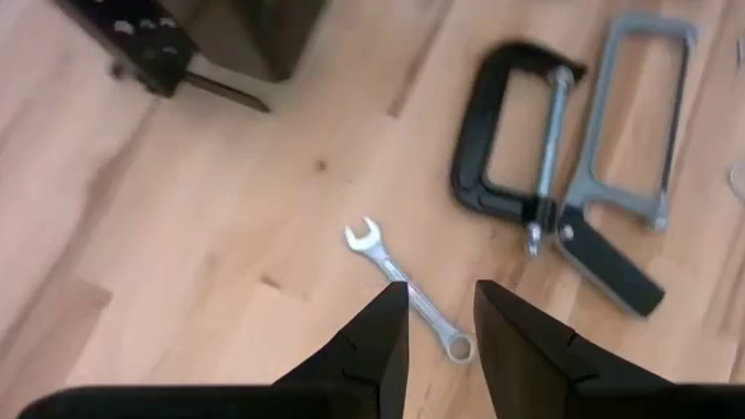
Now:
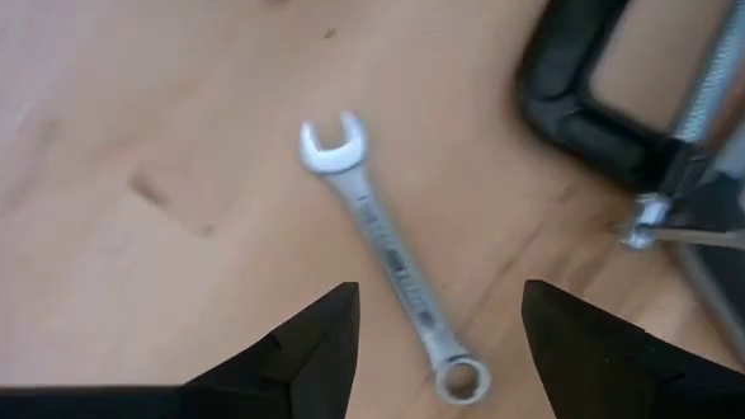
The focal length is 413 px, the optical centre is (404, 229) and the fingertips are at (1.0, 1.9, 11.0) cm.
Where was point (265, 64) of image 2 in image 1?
[319, 202]
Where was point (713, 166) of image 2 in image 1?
[564, 204]
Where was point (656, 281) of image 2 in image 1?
[556, 270]
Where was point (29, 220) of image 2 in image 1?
[210, 310]
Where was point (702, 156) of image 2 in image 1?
[551, 201]
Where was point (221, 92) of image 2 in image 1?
[299, 221]
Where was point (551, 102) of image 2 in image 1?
[470, 189]
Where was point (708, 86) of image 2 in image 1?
[545, 166]
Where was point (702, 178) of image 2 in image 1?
[559, 212]
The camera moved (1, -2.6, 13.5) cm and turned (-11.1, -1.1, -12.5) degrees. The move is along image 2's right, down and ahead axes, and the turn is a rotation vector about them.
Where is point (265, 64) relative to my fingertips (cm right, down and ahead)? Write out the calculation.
In image 1: (319, 202)
Lens distortion: small
With the camera's turn undone = (319, 202) rotated by (11.1, 1.1, 12.5) degrees = (341, 103)
Shift in x = 341 − 265 = 76 px
Pixels from centre = 341 − 404 = -63 px
Depth = (focal length × move right − pixels from centre × move ahead) ÷ shift = (413 × 1 − (-63) × 13.5) ÷ 76 = (413 − (-850.5)) ÷ 76 = 1263.5 ÷ 76 = 16.6 cm
Right of the camera = (x − centre x) × depth ÷ focal length = (265 − 404) × 16.6 ÷ 413 = -5.6 cm
Down from the camera = (y − centre y) × depth ÷ focal length = (64 − 229) × 16.6 ÷ 413 = -6.6 cm
Offset = (right, down, depth) − fingertips = (-5.6, -6.6, 16.6) − (1.0, 1.9, 11.0) = (-6.6, -8.5, 5.6) cm
If I closed now, would that point be between the fingertips? no
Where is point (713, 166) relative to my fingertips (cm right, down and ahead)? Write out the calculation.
In image 1: (564, 204)
Lens distortion: small
With the camera's turn undone = (564, 204) rotated by (11.1, 1.1, 12.5) degrees = (587, 160)
Shift in x = 587 − 713 = -126 px
Pixels from centre = 587 − 404 = 183 px
Depth = (focal length × move right − pixels from centre × move ahead) ÷ shift = (413 × 1 − 183 × 13.5) ÷ (-126) = (413 − 2470.5) ÷ (-126) = -2057.5 ÷ (-126) = 16.3 cm
Right of the camera ≈ 12.4 cm
Down from the camera ≈ -2.5 cm
Offset = (right, down, depth) − fingertips = (12.4, -2.5, 16.3) − (1.0, 1.9, 11.0) = (11.4, -4.4, 5.3) cm
If I closed now, would that point be between the fingertips? no
